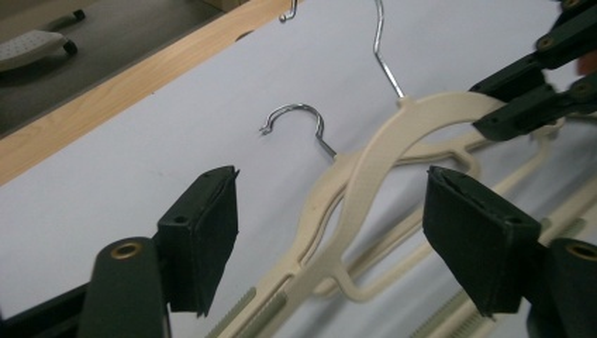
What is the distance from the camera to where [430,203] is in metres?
0.098

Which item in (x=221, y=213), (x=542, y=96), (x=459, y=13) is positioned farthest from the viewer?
(x=459, y=13)

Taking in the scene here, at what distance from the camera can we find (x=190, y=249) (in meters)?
0.070

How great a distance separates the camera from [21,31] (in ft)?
3.274

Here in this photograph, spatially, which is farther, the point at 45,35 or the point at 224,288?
the point at 45,35

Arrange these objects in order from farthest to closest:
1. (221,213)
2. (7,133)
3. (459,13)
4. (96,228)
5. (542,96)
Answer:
1. (7,133)
2. (459,13)
3. (96,228)
4. (542,96)
5. (221,213)

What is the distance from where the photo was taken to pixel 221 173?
3.76 inches

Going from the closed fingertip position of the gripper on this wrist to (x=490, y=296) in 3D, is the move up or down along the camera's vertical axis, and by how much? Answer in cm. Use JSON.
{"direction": "down", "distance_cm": 2.3}

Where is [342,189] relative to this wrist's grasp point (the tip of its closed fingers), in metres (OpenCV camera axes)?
(0.022, 0.007, 0.110)

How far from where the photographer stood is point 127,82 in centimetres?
36.0

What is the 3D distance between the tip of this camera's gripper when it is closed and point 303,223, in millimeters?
100

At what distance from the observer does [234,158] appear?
25.5 cm

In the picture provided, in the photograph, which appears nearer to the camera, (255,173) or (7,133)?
(255,173)

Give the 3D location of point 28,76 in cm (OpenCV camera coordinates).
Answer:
(-123.8, -42.3, 139.0)

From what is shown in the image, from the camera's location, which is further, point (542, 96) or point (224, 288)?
point (224, 288)

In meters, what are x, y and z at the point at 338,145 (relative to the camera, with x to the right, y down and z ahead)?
(0.033, -0.019, 0.255)

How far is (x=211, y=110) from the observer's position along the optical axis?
0.290 m

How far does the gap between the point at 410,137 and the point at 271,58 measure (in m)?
0.220

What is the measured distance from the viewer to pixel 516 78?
16.6 cm

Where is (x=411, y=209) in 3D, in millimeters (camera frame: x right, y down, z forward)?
(80, 28, 216)

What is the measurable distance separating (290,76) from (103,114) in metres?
0.208

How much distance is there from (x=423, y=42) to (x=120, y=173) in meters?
0.322

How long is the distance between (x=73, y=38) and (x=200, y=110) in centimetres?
175.3

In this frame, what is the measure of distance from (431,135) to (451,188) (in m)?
0.179

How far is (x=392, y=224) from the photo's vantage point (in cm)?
21.0

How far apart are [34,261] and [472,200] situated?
0.277 meters

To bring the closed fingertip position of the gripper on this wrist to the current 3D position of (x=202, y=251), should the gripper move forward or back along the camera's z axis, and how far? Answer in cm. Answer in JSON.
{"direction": "back", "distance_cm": 4.0}
